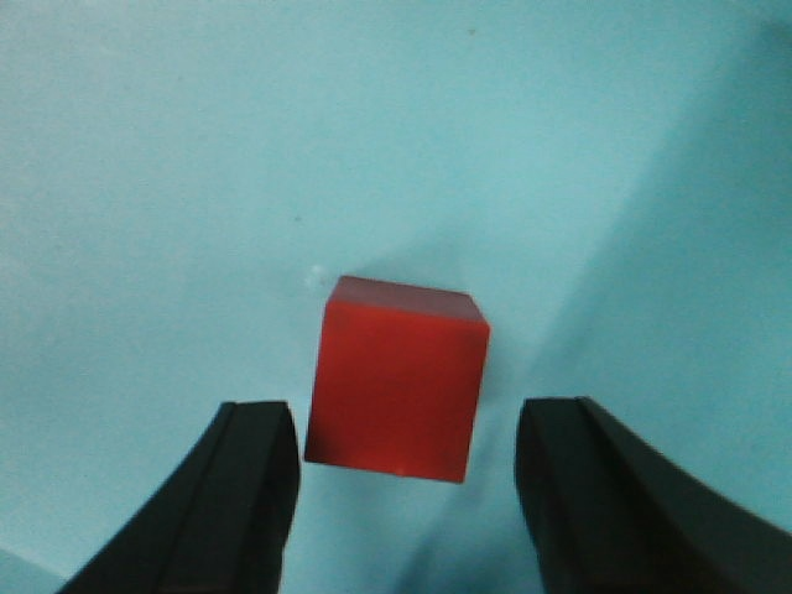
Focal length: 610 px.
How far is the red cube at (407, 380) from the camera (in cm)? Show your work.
Physical size ≈ 3.5 cm
Endpoints: (316, 367), (479, 391)
Apparent size = √((479 - 316)² + (391 - 367)²) = 165 px
Distance from the camera = focal length × physical size / apparent size = 610 × 3.5 / 165 = 12.9 cm
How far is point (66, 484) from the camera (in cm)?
17.3
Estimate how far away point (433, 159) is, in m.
0.162
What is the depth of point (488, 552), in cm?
17.6
